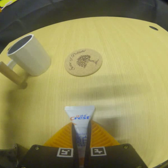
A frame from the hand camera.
### I want to know how far the wooden desktop near [139, 77] is from the round cork coaster near [83, 62]. Answer in metres. A rough figure will do.
0.11 m

### The toothpaste tube near [80, 118] and the white cup near [29, 55]: distance in metres? A rough figure will do.
0.15 m

### Check whether the white cup near [29, 55] lies at a greater depth than the round cork coaster near [83, 62].
no

